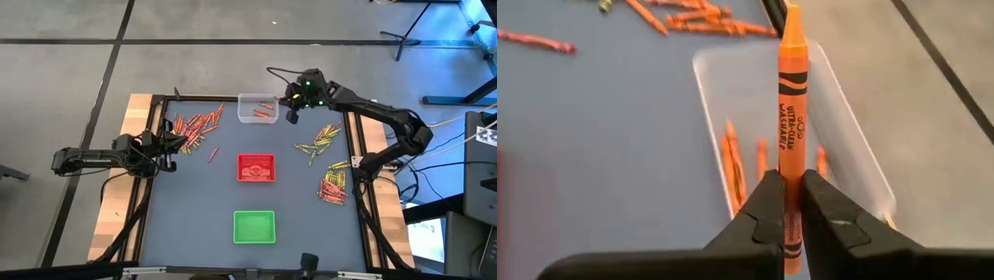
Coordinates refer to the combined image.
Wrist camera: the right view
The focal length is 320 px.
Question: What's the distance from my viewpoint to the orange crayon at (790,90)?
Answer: Roughly 8.9 centimetres from the viewpoint.

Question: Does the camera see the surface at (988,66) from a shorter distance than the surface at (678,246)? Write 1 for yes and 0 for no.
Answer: 0

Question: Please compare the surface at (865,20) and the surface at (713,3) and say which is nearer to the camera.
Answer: It's the surface at (713,3).

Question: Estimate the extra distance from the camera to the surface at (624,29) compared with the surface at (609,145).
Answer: About 7.0 centimetres further away.

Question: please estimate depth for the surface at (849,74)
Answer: Estimated at 147.0 centimetres.

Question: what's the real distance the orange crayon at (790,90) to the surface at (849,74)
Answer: Looks like 149.5 centimetres.

